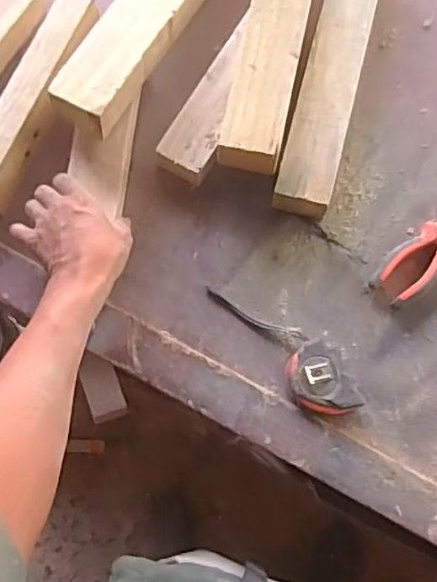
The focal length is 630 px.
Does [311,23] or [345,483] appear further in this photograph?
[311,23]

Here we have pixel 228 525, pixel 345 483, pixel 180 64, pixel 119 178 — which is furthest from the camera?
pixel 228 525

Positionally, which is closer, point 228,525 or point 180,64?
point 180,64

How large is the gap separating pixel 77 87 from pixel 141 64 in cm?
8.0

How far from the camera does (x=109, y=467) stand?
1.459 meters

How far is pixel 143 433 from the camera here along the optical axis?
1446 mm

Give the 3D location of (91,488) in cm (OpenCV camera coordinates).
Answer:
(-29.5, 46.0, 146.0)

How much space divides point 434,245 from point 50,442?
460 mm

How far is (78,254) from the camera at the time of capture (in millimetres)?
586

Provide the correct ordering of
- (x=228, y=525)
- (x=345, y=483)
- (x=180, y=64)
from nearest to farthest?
(x=345, y=483) → (x=180, y=64) → (x=228, y=525)

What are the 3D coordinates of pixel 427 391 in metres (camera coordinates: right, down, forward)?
(0.226, 0.109, 0.665)

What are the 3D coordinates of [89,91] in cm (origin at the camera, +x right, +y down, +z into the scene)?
(-13.3, -20.6, 66.0)

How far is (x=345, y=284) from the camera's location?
70.1 cm

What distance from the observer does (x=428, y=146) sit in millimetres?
746

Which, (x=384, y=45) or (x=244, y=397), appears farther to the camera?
(x=384, y=45)

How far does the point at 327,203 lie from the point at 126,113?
0.804 feet

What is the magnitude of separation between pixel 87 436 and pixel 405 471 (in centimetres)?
97.3

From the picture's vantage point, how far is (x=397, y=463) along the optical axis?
0.628 m

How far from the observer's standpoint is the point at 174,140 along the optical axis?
0.714 metres

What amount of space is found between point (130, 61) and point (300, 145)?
0.202 m

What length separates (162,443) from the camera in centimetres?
144.1

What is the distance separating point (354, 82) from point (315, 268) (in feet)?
0.731

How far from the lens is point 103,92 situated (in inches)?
26.08
